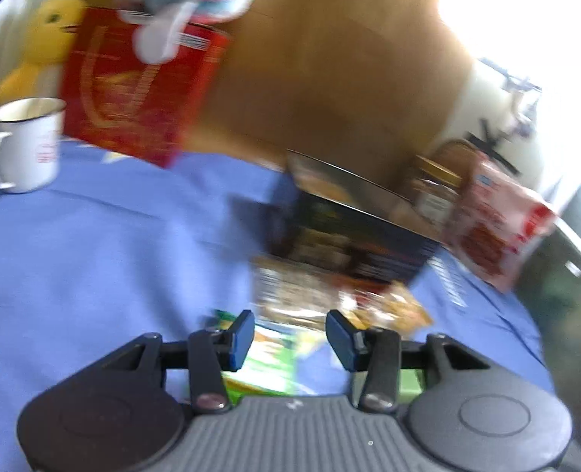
Is the point at (390, 103) in front of the blue cloth near (98, 256), as seen from the camera?
no
Say the depth of the point at (433, 312). (Unit: cm)
31.4 centimetres
How far from the point at (121, 171) is the blue cloth near (98, 256)? (Unit: cm)
13.0 centimetres
